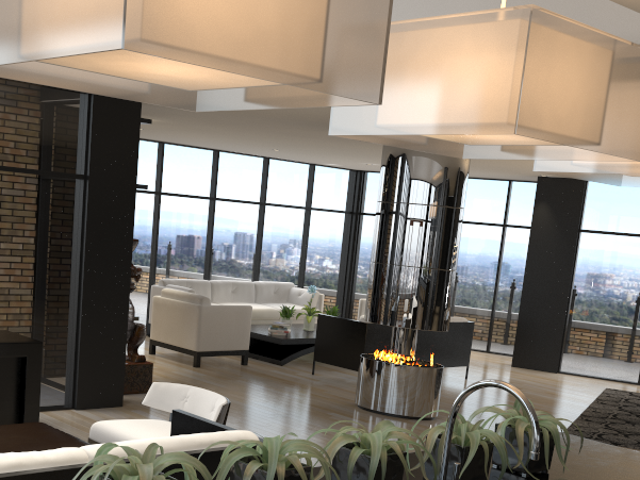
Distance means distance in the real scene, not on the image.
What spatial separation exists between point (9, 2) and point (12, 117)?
6386 millimetres

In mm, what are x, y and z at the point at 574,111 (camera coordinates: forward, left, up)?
(2170, -553, 273)

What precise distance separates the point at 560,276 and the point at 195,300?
5460mm

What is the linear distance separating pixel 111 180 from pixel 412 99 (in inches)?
249

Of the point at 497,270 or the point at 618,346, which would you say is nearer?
the point at 618,346

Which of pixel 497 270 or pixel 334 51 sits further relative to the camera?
pixel 497 270

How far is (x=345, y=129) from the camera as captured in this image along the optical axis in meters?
2.37

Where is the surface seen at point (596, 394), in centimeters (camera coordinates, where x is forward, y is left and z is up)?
(1201, -351, -196)

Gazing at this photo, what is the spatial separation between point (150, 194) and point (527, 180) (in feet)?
19.2

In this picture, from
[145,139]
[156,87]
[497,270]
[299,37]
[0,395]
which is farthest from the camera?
[497,270]

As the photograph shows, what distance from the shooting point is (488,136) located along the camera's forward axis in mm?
2416

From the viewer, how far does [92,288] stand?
8.14 meters

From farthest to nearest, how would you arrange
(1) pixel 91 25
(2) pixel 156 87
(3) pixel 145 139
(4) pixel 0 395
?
1. (3) pixel 145 139
2. (4) pixel 0 395
3. (2) pixel 156 87
4. (1) pixel 91 25

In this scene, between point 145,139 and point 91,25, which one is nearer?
point 91,25

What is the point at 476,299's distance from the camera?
15.4 metres

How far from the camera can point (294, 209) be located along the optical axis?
15.3 meters

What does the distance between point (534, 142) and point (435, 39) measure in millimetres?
429

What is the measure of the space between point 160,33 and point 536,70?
94 centimetres

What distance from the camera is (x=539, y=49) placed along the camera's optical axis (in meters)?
2.05

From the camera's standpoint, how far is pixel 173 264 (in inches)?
540

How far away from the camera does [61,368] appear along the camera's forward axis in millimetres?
8081

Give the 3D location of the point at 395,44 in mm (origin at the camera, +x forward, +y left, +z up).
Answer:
(2273, -170, 441)

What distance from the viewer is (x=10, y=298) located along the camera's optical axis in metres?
7.71
